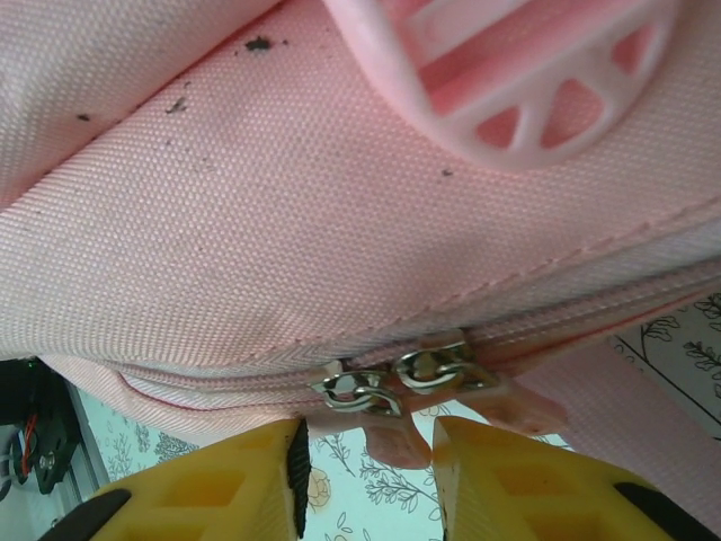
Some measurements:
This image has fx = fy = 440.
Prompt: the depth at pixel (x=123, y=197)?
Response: Approx. 6.7 cm

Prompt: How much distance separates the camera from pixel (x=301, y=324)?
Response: Approx. 6.8 cm

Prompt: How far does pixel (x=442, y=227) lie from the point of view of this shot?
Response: Approx. 6.1 cm

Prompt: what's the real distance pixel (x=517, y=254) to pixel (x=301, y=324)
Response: Approx. 3.4 cm

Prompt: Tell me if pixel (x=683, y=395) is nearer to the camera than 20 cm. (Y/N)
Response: Y

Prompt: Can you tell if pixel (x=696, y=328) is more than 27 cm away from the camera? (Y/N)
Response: N

